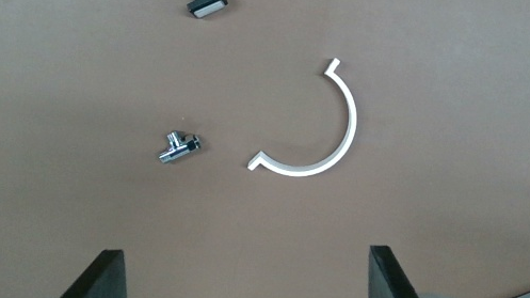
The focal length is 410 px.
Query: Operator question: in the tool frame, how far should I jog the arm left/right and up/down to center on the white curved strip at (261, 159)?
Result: 0.9 cm left and 5.6 cm down.
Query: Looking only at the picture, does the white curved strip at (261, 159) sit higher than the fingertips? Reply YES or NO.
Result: YES.
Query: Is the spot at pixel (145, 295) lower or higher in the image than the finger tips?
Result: Lower.
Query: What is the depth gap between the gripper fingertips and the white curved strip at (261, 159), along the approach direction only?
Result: Approximately 41.0 cm.
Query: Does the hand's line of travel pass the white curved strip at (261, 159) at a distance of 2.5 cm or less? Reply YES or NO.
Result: NO.
